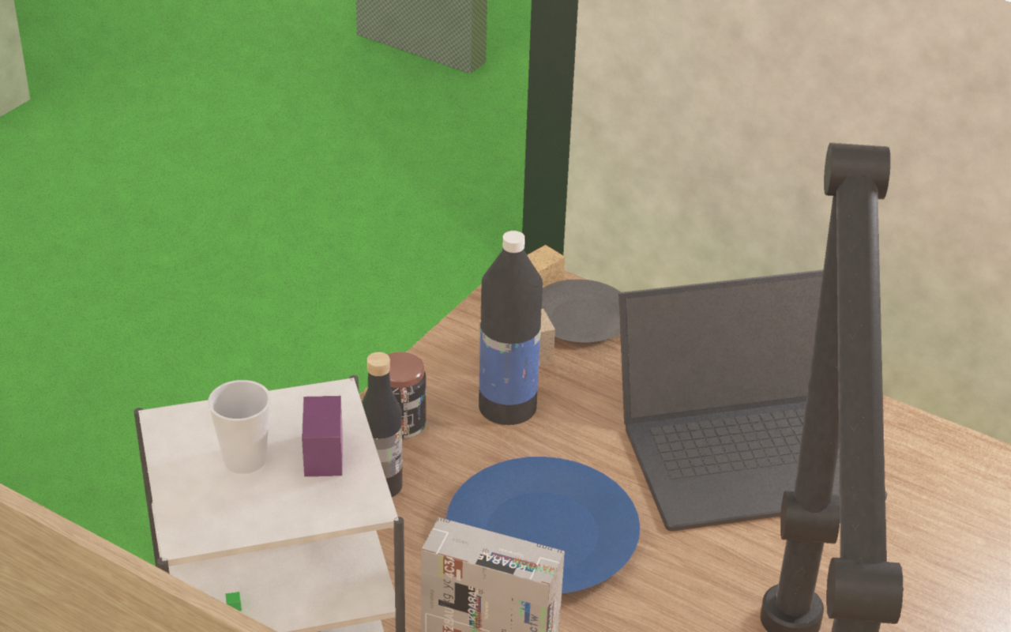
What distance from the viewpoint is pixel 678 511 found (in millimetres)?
2381

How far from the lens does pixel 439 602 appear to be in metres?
2.064

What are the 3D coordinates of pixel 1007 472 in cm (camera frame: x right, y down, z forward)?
(73.2, 22.8, 248.1)

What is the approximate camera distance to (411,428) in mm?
2489

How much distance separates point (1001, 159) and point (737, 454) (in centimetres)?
58.4

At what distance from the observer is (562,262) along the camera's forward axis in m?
2.788

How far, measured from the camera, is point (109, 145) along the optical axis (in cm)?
469.0

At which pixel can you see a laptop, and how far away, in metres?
(719, 393), 2.543 metres

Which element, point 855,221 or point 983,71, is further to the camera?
point 983,71

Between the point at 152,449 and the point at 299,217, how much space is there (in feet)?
8.082

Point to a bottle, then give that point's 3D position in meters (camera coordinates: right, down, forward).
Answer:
[510,335], at (0.007, 0.028, 2.429)

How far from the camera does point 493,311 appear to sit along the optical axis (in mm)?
2414

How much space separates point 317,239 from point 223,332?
0.436 m

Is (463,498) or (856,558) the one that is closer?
(856,558)

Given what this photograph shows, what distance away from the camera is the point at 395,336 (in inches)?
159.69

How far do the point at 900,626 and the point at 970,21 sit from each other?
858 millimetres

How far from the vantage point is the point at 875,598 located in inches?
65.60

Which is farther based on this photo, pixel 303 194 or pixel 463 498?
pixel 303 194

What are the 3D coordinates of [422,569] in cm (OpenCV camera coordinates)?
(-9.9, 30.4, 204.0)
